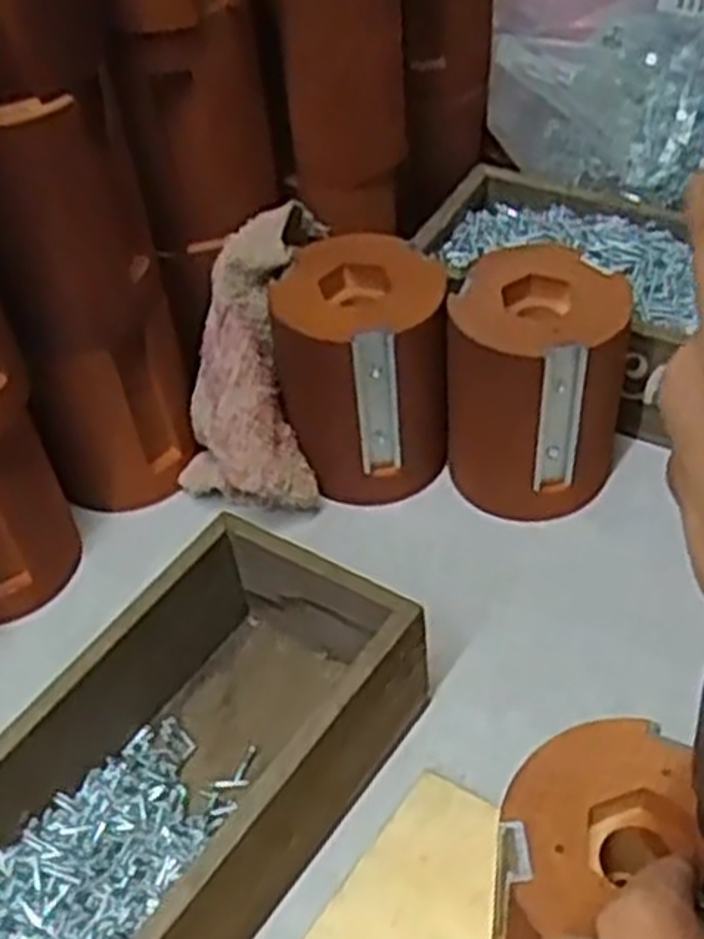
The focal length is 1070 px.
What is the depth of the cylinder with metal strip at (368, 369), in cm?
50.4
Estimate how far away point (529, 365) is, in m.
0.457
